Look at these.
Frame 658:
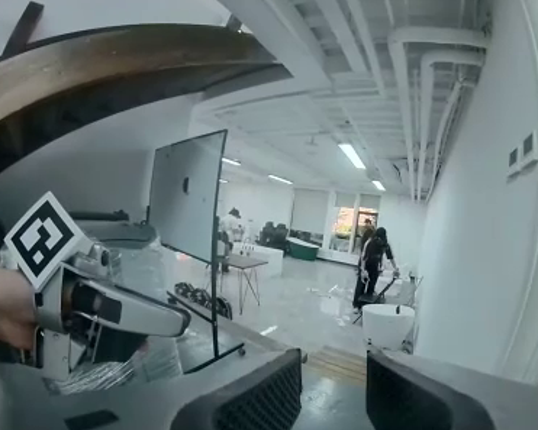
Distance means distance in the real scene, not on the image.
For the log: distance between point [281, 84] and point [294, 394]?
2.13 m

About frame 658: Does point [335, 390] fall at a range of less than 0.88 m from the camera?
no

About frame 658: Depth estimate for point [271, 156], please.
4.48 m

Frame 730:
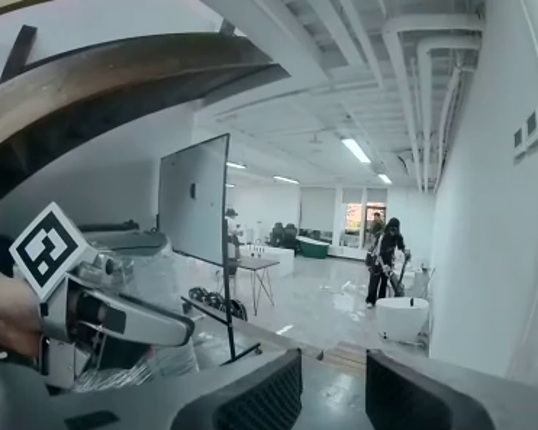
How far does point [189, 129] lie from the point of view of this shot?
2.57 m

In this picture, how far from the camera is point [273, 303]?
3.33 m

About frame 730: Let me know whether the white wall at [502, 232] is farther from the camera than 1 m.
no

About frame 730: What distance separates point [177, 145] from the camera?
2.47 m

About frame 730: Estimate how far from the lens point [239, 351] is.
1.77 m

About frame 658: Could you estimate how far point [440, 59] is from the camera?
0.86 m

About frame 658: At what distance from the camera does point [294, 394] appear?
0.08 m

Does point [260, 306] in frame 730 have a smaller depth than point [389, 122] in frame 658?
no

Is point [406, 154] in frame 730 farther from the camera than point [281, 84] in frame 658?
yes

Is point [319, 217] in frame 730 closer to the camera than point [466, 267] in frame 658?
no

